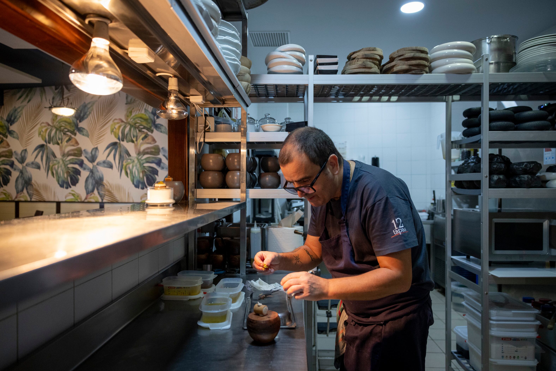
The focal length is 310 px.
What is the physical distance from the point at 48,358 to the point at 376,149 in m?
5.70

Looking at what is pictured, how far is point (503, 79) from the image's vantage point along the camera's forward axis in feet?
7.58

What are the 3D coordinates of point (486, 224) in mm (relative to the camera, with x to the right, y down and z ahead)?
(1549, 290, 2283)

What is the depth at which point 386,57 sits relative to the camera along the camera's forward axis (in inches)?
172

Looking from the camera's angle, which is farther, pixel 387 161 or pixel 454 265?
pixel 387 161

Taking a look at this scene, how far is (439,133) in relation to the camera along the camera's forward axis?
17.0 ft

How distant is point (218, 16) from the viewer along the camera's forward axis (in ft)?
4.16

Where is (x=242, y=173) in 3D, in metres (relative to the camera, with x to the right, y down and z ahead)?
(-0.26, -0.09, 2.25)

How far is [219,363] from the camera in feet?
3.76

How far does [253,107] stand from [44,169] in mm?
3039

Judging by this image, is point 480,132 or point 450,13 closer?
point 480,132

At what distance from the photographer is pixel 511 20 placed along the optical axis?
3.33 metres

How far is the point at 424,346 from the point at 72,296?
1582 mm

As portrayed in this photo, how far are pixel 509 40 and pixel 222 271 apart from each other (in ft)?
9.52

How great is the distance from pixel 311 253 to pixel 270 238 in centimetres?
72

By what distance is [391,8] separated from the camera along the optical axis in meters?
3.07

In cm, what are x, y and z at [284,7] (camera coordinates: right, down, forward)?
(6, -177, 305)

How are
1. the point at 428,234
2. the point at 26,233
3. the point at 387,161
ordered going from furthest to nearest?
1. the point at 387,161
2. the point at 428,234
3. the point at 26,233

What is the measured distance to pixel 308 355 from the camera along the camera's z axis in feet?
6.89

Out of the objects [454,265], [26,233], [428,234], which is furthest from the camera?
[428,234]

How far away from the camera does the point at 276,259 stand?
1.58 m

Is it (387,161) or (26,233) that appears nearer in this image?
(26,233)

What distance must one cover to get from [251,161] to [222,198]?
38cm
